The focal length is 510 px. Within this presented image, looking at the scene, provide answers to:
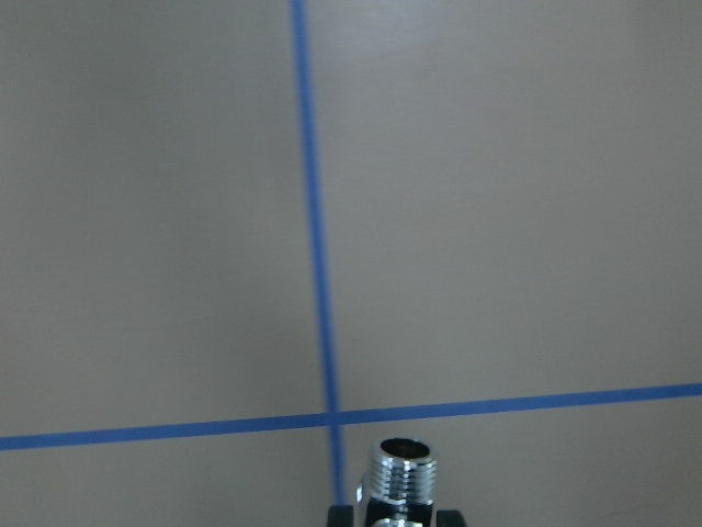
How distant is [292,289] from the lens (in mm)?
364

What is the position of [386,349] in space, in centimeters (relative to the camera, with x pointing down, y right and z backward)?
(6.3, 2.7, -36.9)

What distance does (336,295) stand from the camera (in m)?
0.36

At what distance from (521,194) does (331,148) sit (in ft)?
0.46

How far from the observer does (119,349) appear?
361 mm

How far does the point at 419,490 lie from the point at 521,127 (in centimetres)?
28.6

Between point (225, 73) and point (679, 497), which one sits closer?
point (225, 73)

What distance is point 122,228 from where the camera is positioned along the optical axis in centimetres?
35.6

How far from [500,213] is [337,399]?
0.586ft

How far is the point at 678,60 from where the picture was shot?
0.36 m

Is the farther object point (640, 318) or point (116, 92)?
point (640, 318)

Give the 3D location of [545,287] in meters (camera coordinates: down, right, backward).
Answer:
(0.018, 0.143, -0.370)

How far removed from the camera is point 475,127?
0.36 m

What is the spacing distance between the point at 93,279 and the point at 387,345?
0.21 m

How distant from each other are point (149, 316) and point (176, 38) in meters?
0.19

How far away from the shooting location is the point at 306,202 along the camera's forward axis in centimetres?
36.0

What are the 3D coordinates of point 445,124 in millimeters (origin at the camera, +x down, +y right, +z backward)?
(-97, 67, -356)

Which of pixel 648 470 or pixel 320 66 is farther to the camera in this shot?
pixel 648 470

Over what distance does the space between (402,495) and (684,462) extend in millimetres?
353

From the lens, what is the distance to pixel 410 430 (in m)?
0.38

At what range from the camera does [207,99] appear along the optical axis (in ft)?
1.16
